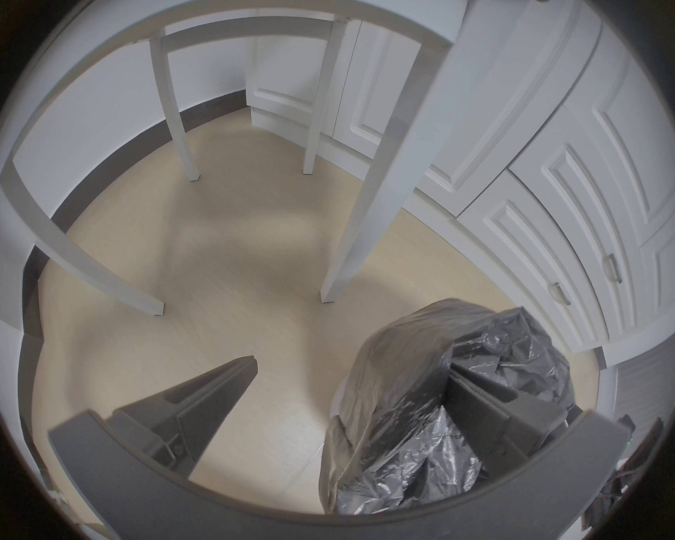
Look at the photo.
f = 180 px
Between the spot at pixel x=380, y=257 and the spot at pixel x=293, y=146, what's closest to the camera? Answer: The spot at pixel x=380, y=257.
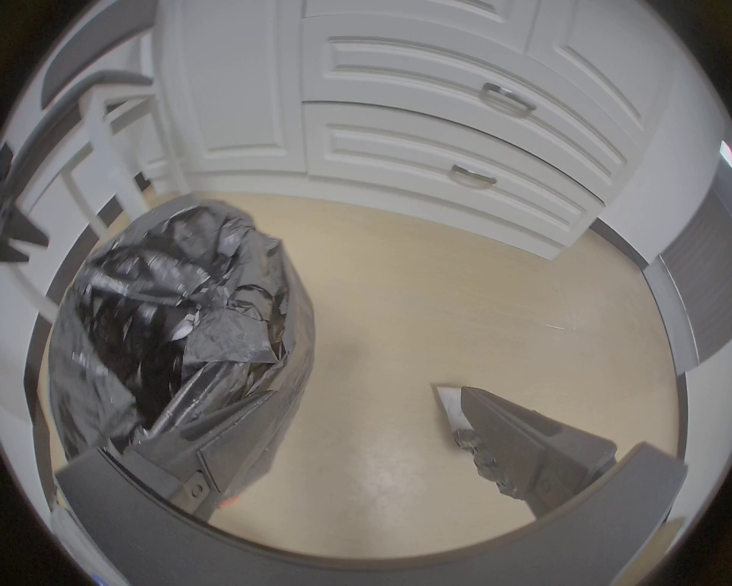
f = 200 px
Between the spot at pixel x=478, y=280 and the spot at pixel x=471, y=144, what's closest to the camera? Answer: The spot at pixel x=471, y=144.
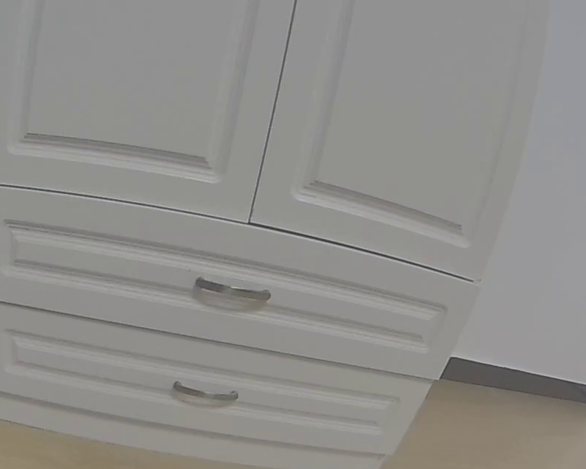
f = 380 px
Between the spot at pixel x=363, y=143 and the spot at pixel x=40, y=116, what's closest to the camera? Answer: The spot at pixel x=40, y=116.
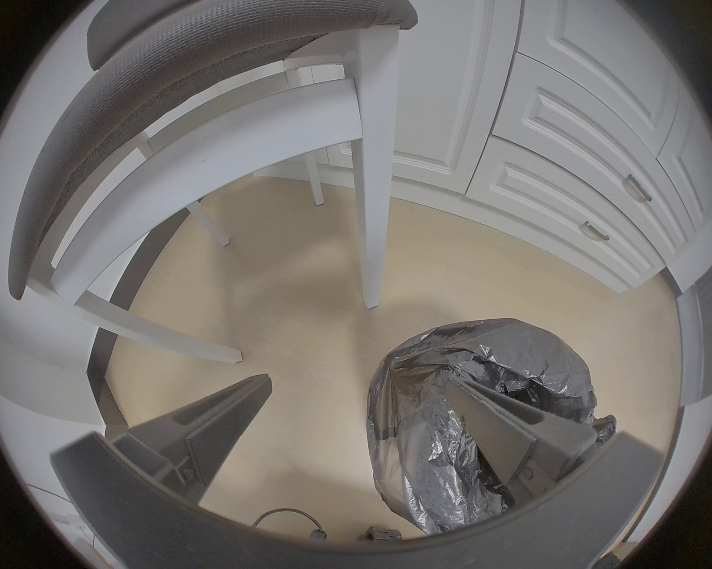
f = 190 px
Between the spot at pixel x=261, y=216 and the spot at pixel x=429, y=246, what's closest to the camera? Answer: The spot at pixel x=429, y=246.
